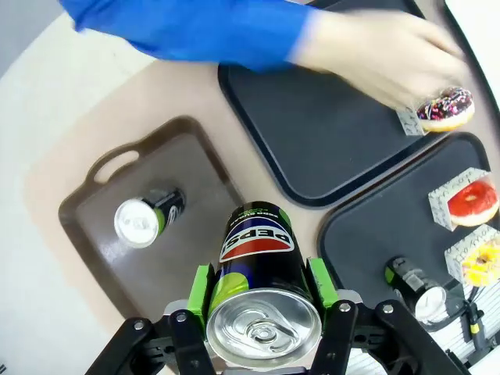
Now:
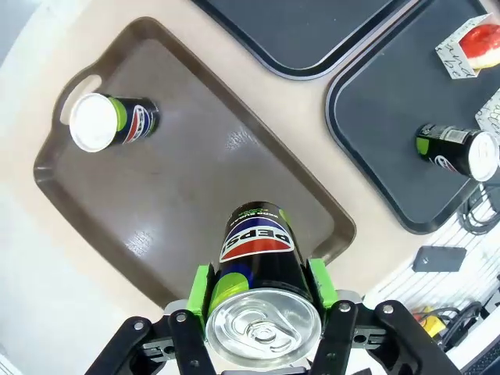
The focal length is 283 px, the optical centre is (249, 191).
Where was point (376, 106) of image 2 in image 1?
[360, 237]
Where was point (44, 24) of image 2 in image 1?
[92, 72]
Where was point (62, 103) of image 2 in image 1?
[100, 166]
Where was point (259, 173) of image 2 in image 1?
hidden
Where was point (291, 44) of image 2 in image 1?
[307, 174]
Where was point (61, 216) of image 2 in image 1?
[75, 251]
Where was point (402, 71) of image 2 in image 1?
[392, 212]
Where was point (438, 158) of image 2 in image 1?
[396, 291]
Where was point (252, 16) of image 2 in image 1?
[282, 142]
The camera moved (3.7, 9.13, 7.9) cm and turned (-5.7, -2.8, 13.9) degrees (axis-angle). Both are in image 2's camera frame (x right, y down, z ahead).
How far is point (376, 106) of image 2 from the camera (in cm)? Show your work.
In image 1: (360, 237)
Lens distortion: too large to triangulate
Depth by eye ≈ 31.8 cm
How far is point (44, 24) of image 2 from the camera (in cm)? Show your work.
In image 1: (92, 72)
Lens distortion: too large to triangulate
Depth by eye ≈ 29.2 cm
